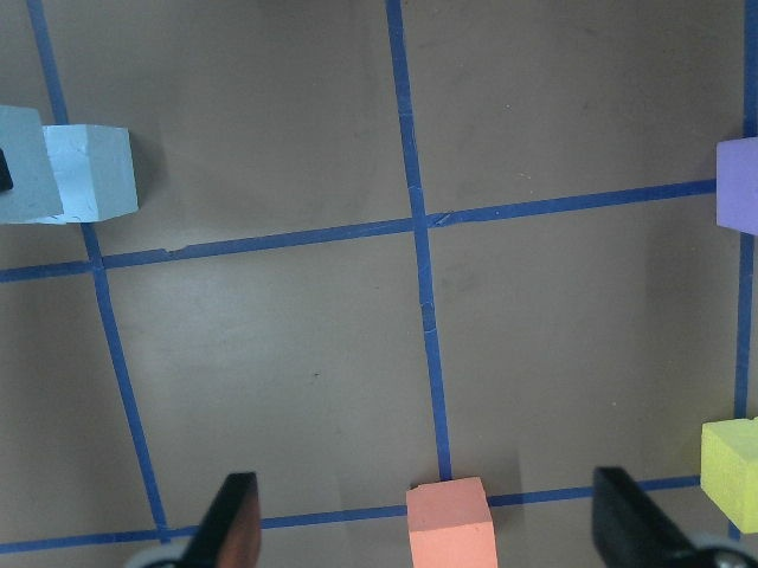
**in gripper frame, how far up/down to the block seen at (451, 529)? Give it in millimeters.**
Shift 143 mm down.

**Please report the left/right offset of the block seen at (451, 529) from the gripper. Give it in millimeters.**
Around 38 mm to the right.

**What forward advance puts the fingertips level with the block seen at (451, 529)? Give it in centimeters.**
About 22 cm, forward only.

